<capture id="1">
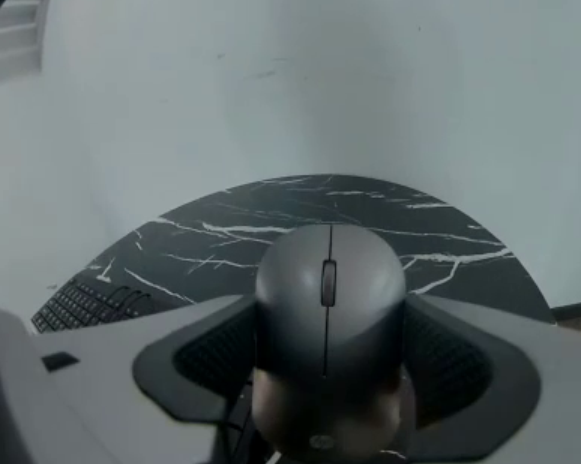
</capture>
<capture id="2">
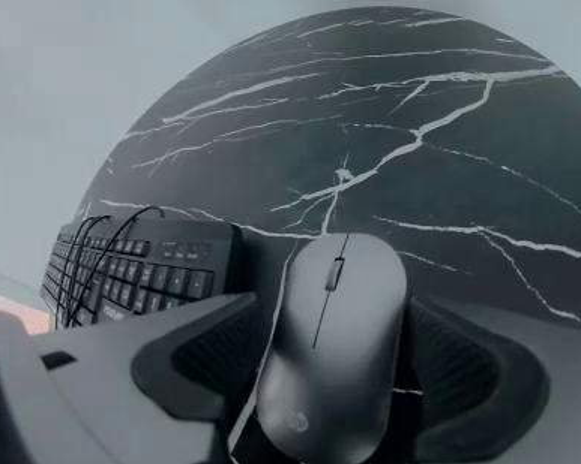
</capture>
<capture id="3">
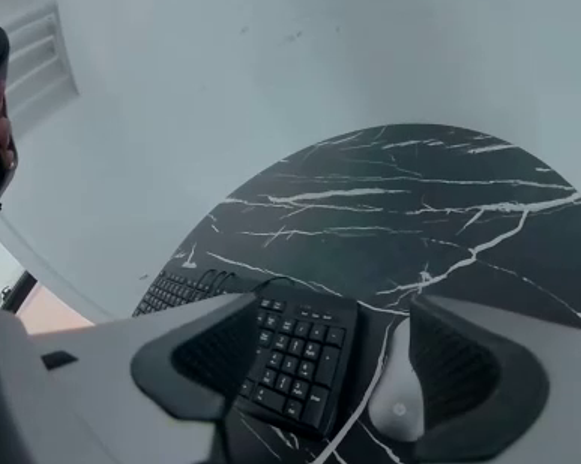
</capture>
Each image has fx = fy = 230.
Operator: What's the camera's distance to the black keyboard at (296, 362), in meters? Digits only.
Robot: 0.219
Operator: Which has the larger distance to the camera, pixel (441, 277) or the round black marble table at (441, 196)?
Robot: round black marble table at (441, 196)
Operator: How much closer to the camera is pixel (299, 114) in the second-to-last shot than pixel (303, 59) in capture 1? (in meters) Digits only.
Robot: 0.226
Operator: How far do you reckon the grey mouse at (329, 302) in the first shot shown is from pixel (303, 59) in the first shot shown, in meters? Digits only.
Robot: 0.545
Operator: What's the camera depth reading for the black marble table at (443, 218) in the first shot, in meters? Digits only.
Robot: 0.331
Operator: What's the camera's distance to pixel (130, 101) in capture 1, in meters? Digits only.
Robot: 0.701
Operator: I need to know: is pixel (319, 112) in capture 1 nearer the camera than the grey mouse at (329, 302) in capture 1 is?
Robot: no
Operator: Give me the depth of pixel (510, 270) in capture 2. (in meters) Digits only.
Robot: 0.088
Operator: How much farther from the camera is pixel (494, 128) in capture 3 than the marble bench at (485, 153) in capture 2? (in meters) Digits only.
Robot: 0.244
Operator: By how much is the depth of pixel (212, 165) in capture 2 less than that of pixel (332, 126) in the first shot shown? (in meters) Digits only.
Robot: 0.276
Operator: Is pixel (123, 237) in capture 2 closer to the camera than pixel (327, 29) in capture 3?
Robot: yes
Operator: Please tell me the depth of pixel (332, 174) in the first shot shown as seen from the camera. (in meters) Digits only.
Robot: 0.589
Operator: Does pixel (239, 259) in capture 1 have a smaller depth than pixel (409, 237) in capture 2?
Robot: no
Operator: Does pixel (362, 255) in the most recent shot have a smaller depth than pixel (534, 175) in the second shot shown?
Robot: no
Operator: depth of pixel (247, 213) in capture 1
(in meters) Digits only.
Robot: 0.513
